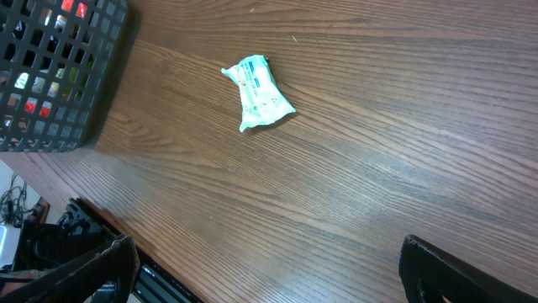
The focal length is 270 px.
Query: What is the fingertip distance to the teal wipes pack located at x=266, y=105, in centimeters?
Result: 32.1
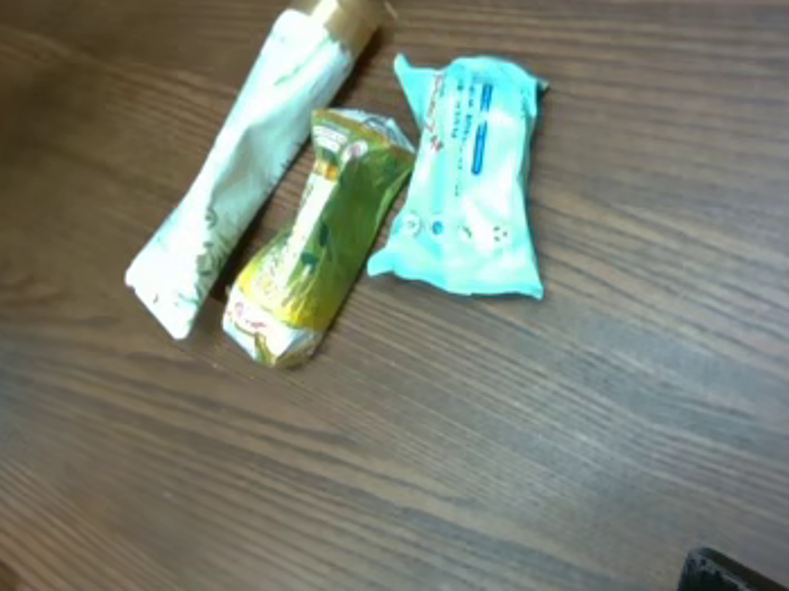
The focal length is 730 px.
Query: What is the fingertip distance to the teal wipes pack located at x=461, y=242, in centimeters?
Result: 28.3
